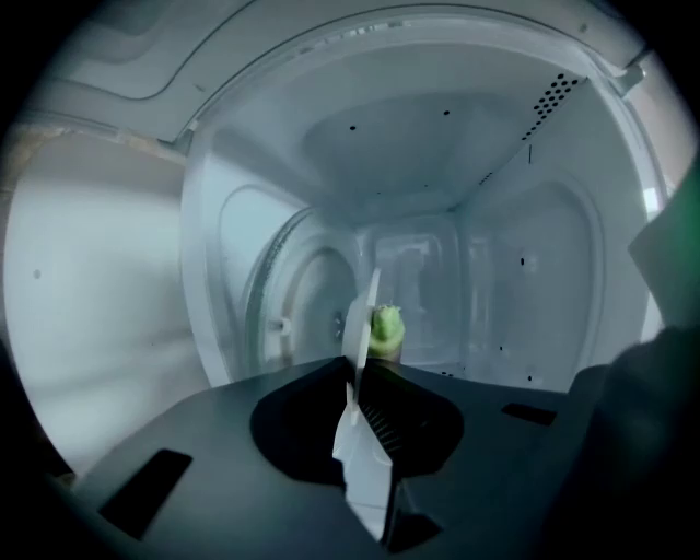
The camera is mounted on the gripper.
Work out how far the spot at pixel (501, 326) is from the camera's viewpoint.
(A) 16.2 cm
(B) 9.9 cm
(A)
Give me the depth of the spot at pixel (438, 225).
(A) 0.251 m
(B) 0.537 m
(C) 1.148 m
(A)
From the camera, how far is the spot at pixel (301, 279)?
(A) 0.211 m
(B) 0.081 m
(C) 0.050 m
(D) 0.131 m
(D)
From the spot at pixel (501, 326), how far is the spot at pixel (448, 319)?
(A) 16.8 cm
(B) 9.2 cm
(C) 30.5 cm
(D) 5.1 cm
(B)
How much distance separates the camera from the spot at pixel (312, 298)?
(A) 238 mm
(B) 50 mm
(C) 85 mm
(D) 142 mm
(D)
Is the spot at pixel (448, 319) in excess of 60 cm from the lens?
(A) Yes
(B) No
(B)
